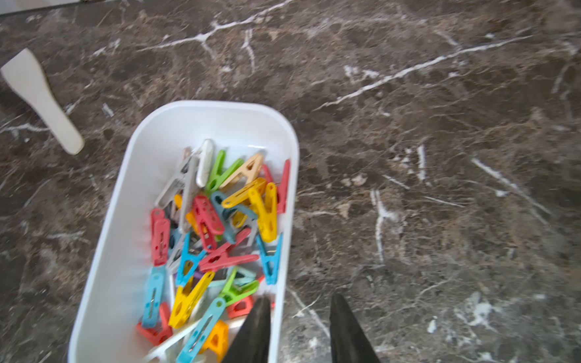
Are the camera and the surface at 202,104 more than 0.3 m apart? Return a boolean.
False

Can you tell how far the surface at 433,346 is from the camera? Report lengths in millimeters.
Approx. 200 mm.

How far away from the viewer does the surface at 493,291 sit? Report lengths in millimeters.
Approx. 204 mm.

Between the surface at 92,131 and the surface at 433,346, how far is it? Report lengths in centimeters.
Approx. 46.4 cm.

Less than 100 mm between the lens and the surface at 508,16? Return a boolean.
False

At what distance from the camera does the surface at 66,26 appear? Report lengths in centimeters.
Approx. 36.6 cm.

